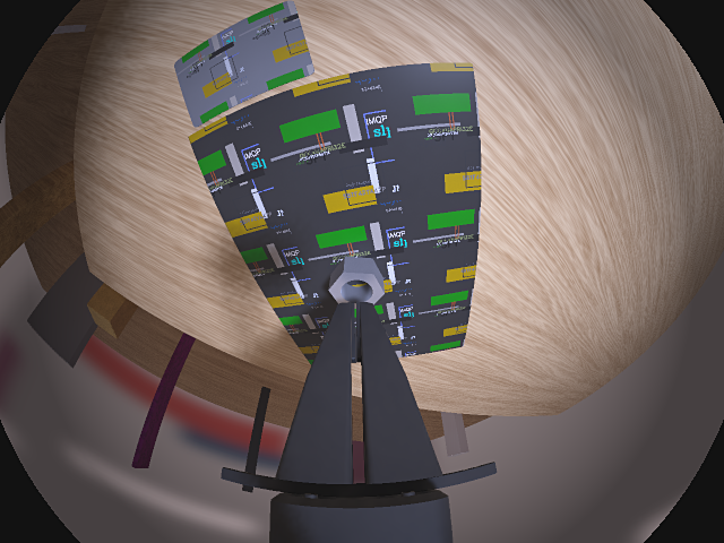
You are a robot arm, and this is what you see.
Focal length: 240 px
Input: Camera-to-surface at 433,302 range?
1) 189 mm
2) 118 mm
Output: 1
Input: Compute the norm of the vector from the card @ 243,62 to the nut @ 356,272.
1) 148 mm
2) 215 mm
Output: 1
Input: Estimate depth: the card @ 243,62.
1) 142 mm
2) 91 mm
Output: 2
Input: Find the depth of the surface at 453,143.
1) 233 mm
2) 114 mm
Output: 2
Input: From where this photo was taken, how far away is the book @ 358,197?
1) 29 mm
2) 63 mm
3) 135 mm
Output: 3
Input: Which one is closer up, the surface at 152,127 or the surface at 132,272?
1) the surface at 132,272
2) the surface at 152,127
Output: 2
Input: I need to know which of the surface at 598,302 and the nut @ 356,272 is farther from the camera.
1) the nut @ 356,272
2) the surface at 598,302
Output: 2
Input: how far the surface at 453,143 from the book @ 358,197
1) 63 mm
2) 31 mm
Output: 1
